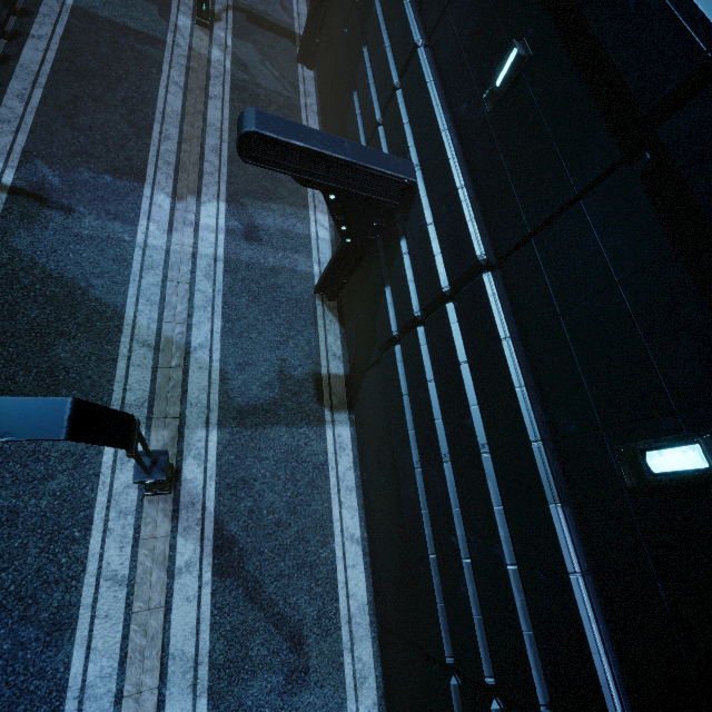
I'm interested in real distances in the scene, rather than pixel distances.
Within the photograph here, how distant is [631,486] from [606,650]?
1794mm

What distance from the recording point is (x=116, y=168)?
10.3 metres

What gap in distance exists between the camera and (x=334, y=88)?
13758 mm

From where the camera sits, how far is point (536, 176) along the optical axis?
5117 millimetres

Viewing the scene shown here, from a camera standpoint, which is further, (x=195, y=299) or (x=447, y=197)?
(x=195, y=299)

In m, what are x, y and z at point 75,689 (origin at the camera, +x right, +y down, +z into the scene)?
(-4.83, 5.73, 6.12)

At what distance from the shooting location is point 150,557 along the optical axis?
719 cm

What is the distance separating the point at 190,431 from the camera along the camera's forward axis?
842 cm

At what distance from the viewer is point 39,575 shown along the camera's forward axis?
6.47 m

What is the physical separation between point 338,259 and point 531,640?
8767mm

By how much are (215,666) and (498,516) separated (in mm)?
6387

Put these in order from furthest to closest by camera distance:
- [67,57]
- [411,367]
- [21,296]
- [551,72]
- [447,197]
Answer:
[67,57] → [21,296] → [411,367] → [447,197] → [551,72]

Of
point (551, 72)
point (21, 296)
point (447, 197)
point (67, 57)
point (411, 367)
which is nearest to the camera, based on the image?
point (551, 72)

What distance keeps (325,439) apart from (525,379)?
6000mm

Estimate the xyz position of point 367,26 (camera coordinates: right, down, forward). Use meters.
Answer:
(0.35, -9.81, 10.59)

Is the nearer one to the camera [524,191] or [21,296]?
[524,191]

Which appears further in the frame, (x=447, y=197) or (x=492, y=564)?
(x=447, y=197)

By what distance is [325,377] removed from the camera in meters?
10.4

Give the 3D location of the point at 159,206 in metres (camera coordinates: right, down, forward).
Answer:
(-5.71, -4.35, 10.36)

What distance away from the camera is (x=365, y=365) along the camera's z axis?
978 cm

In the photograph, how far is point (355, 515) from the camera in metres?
9.21

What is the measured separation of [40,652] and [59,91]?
14.0 meters

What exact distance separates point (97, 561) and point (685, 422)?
9452mm
